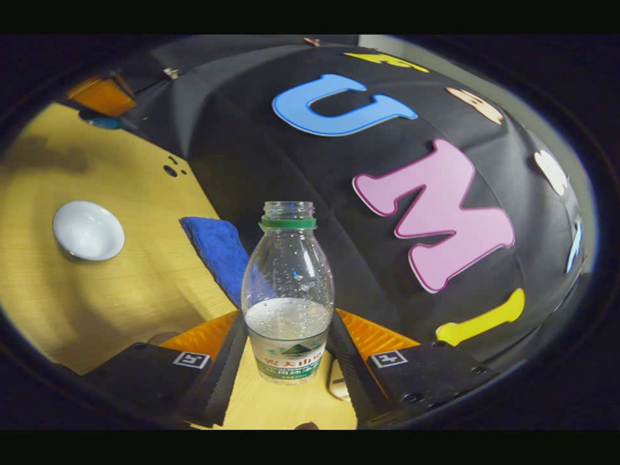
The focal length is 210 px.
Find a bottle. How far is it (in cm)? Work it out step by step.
Position in the image: (288, 292)
Edge pixels: (241, 292), (334, 292)
Span in pixels = 334 - 241 = 93 px
Physical span ≈ 5.6 cm
Depth = focal length · physical span / span in pixels = 210 · 5.6 / 93 = 12.6 cm
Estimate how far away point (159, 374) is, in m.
0.058
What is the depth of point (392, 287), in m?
0.445
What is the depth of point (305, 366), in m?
0.129
